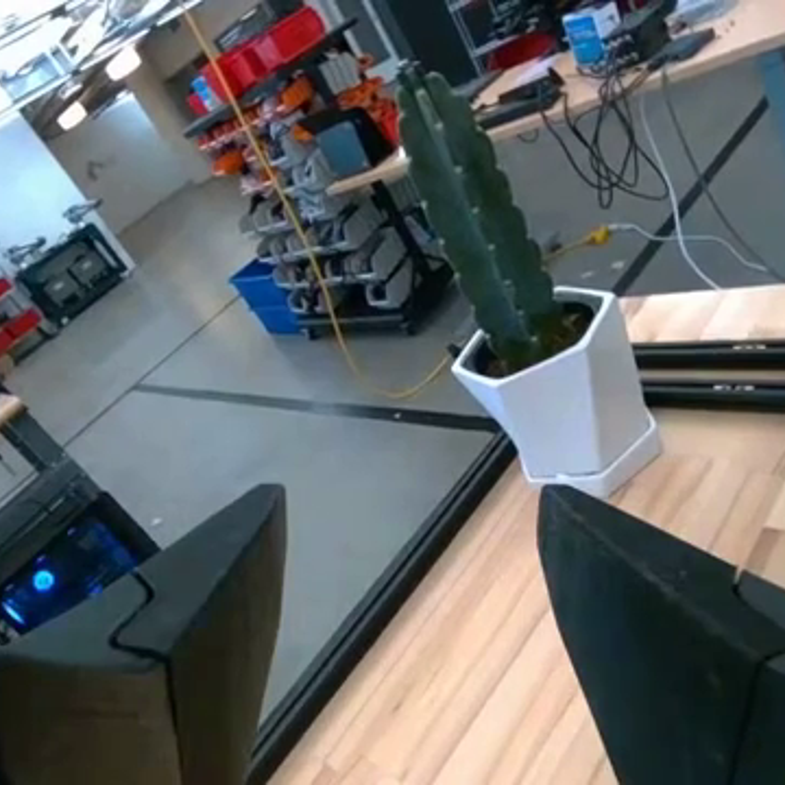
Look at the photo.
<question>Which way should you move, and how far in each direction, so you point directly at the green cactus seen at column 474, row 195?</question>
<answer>It needs 3.0 in right and 0.8 in up.</answer>
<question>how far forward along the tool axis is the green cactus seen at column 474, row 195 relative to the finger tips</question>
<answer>Looks like 17.2 in.</answer>
